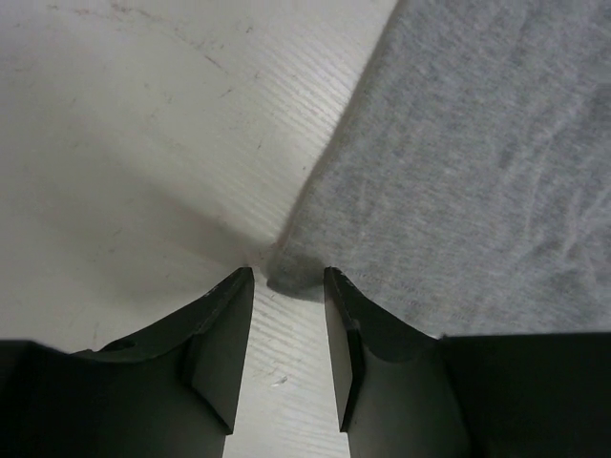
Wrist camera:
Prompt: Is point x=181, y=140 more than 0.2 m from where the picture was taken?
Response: No

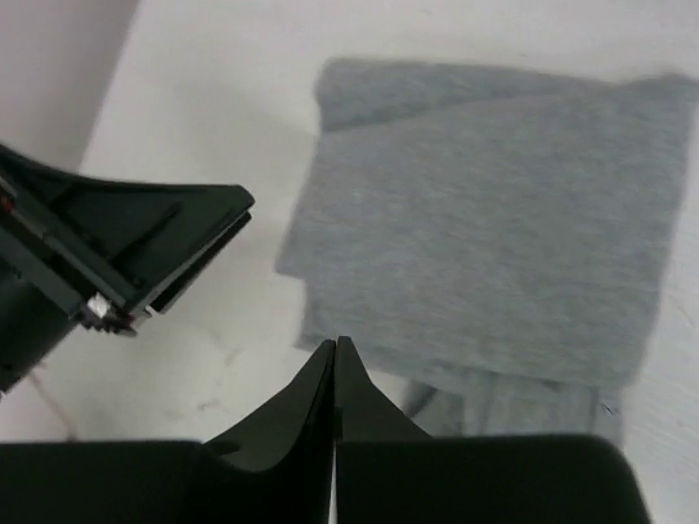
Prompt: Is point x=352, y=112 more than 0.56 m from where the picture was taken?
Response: No

